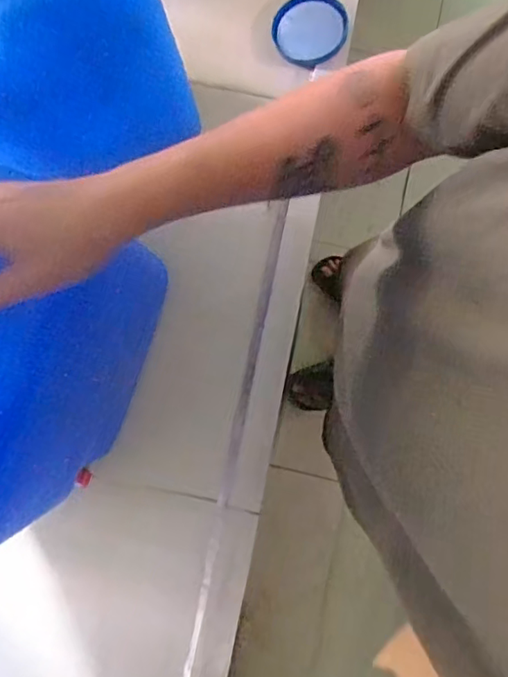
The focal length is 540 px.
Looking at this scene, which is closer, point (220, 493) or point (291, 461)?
point (220, 493)

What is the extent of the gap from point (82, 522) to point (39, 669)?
6.99 inches

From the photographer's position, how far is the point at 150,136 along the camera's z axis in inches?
26.69

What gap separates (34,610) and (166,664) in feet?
0.621

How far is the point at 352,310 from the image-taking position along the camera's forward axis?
0.526m

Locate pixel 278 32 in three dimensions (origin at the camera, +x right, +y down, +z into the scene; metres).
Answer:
(0.039, -0.494, 0.787)

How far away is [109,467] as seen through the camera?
819 mm

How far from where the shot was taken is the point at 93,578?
2.673 feet

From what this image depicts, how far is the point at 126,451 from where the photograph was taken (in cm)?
82.2

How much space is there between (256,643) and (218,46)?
4.335ft

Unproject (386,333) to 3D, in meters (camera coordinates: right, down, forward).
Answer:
(0.105, -0.008, 0.419)

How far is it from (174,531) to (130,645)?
147mm

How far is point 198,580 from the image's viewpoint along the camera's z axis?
0.797 m

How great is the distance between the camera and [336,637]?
1.450m

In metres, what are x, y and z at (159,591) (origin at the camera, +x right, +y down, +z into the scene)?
(-0.122, 0.326, 0.805)

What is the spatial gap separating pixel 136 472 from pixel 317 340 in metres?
0.859

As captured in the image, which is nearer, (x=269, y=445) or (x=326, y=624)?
(x=269, y=445)

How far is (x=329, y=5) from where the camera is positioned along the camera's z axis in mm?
776

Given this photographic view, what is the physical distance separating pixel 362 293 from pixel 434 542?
242mm

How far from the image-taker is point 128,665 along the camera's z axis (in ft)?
2.628
